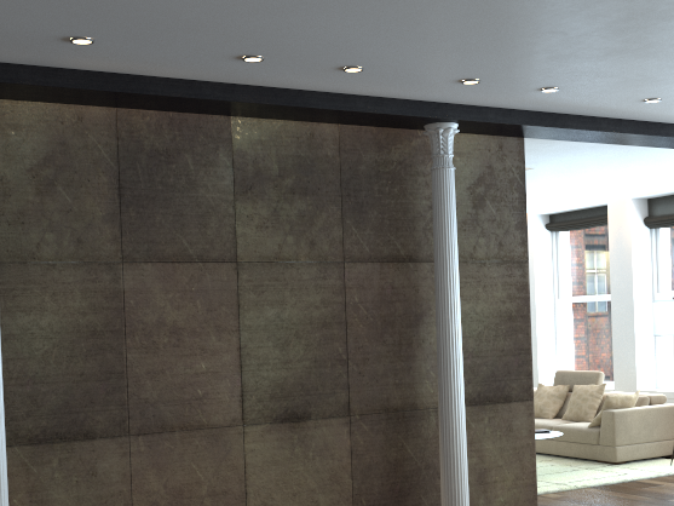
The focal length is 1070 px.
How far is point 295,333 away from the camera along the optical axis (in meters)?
6.79

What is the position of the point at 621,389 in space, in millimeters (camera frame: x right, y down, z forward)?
(3499, 1670, 12989)

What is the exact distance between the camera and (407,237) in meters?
7.25

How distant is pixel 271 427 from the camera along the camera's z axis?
21.8 feet

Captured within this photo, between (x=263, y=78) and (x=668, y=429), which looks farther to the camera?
(x=668, y=429)

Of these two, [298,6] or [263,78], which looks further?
[263,78]

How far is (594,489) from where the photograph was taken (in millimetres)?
9622

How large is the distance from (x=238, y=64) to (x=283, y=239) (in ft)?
4.45

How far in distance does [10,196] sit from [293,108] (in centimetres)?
170

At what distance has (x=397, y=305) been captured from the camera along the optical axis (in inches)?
282

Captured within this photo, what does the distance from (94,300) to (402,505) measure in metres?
2.46

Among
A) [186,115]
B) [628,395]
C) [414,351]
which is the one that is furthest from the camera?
[628,395]

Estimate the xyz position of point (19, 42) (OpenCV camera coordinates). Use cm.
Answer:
(-151, -100, 527)

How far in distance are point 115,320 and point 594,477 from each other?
18.9 ft

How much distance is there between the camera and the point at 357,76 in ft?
20.2

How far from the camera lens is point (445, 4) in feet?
15.8

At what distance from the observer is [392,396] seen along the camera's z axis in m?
7.10

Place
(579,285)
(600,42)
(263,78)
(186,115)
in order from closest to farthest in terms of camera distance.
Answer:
(600,42) < (263,78) < (186,115) < (579,285)

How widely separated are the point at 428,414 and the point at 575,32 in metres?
2.94

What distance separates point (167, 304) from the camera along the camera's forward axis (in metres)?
6.40

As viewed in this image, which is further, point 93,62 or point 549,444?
point 549,444

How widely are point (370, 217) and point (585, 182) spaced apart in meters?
4.77

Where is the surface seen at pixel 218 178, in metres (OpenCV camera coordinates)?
(-0.72, -0.45, 6.62)
